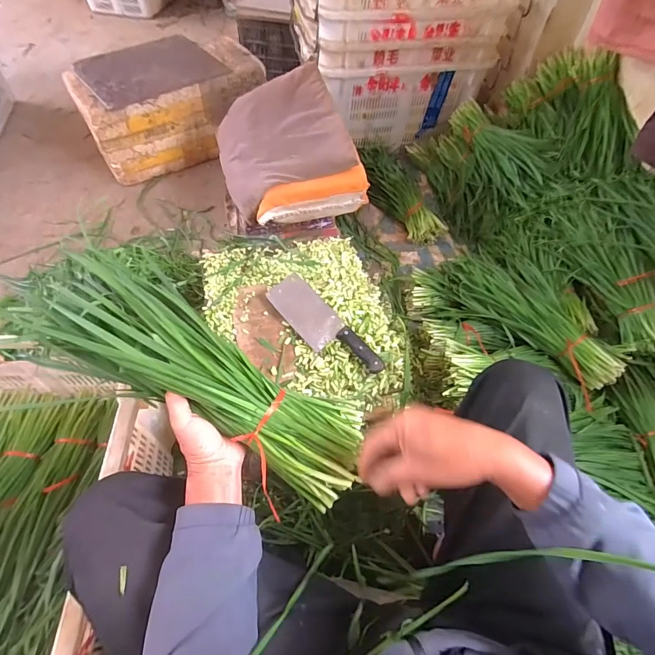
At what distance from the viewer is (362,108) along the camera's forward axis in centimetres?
133.4

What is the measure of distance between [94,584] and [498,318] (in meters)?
0.968

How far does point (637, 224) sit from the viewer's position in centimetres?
94.6

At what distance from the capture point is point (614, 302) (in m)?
0.946

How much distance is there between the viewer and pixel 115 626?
0.385 meters

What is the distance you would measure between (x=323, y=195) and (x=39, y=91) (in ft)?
5.864

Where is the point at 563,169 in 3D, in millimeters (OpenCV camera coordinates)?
(696, -467, 1107)

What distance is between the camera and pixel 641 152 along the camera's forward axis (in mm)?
1012

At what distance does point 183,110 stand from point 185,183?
25.0 centimetres

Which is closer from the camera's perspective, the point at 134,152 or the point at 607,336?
the point at 607,336

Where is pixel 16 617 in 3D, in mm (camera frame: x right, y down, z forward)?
(-427, 399, 516)

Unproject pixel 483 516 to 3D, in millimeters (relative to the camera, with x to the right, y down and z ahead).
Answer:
(196, 237, 472)

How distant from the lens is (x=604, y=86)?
1081 millimetres

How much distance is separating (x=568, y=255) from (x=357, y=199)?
0.594 metres

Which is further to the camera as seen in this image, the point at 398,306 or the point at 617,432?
the point at 398,306

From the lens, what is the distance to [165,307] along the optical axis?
18.47 inches

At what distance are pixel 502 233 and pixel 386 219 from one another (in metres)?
0.398

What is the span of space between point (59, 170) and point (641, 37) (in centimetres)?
190.0

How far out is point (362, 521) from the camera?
2.384 feet

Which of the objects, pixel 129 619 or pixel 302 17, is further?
pixel 302 17

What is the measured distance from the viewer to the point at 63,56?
2101 millimetres

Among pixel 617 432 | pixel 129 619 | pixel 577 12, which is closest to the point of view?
pixel 129 619

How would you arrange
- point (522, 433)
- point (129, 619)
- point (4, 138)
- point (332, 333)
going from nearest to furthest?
point (129, 619), point (522, 433), point (332, 333), point (4, 138)
